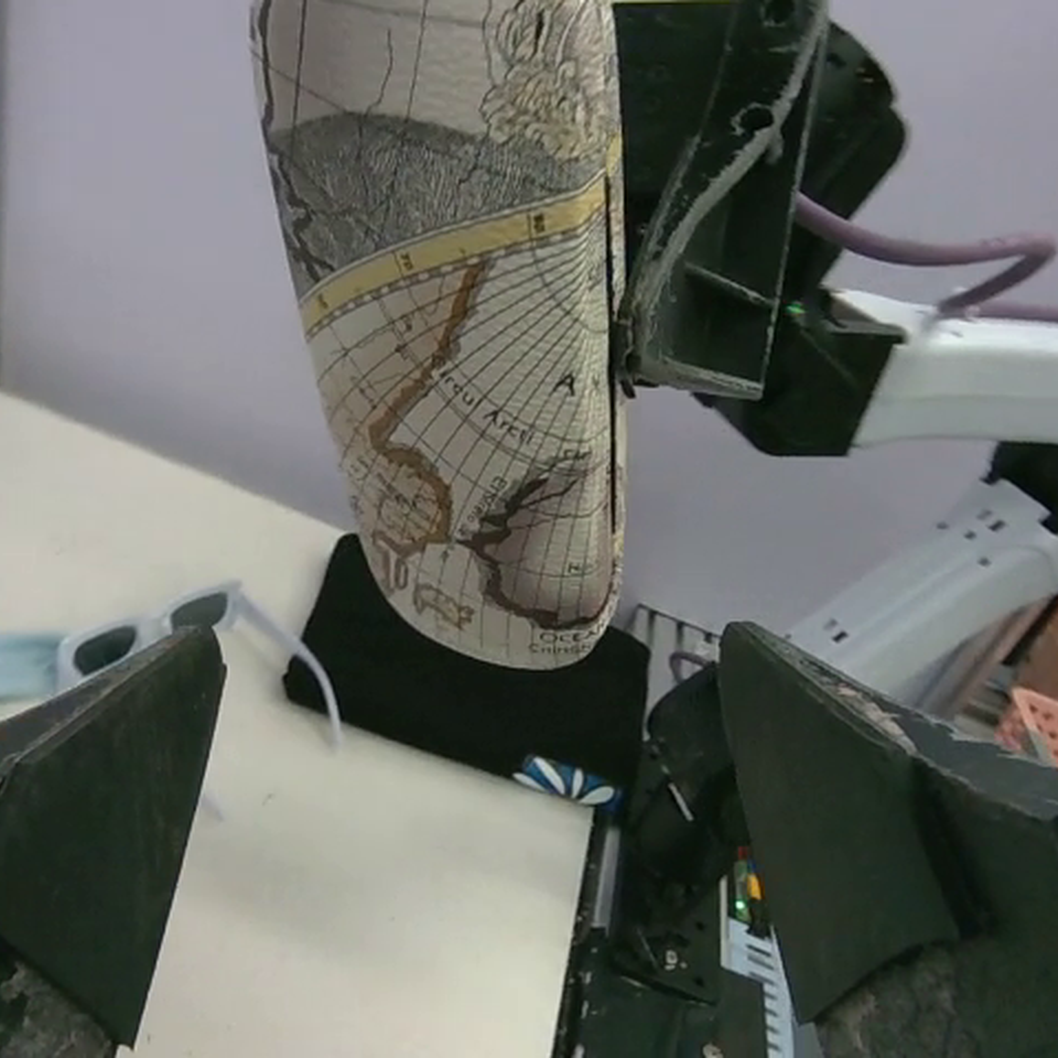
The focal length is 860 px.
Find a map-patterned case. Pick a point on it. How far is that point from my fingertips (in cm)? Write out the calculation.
Where the fingertips would meet: at (464, 638), depth ≈ 14.9 cm
Map-patterned case: at (444, 133), depth ≈ 12.6 cm
Forward = object depth − fingertip depth = 12.6 − 14.9 = -2.3 cm
Right of the fingertips ≈ -0.3 cm
Down from the fingertips ≈ -7.7 cm
Straight-line distance = √(forward² + right² + down²) = √((-2.3)² + (-0.3)² + (-7.7)²) = 8.0 cm
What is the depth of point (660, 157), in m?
0.223
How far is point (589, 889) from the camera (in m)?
0.553
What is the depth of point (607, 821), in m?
0.597
